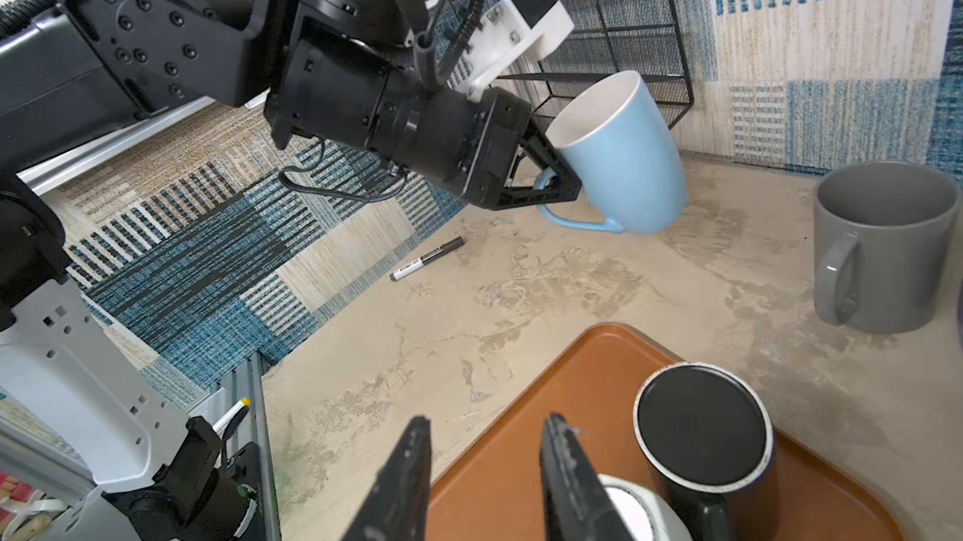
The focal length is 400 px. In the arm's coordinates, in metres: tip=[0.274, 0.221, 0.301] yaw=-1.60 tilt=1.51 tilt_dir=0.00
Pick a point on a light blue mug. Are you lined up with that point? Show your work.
Light blue mug: pixel (623, 154)
Spot straight below the gripper: below the picture
Error right in the picture ≈ 0.084 m
Error up in the picture ≈ 0.198 m
Picture right, in the arm's axes = (cos(yaw), sin(yaw)) = (cos(-1.60), sin(-1.60)) = (-0.029, -1.000)
Picture up, in the arm's axes = (-sin(yaw), cos(yaw)) = (1.000, -0.029)
Move = error right × picture right + error up × picture up = 0.084 × (-0.029, -1.000) + 0.198 × (1.000, -0.029) = (0.196, -0.090) m
Goal = tip + move = (0.274, 0.221) + (0.196, -0.090) = (0.470, 0.131) m
Distance to move = √(0.196² + (-0.090)²) = 0.216 m
Lined up (within 0.02 m)? 0.216 ≥ 0.02, so no
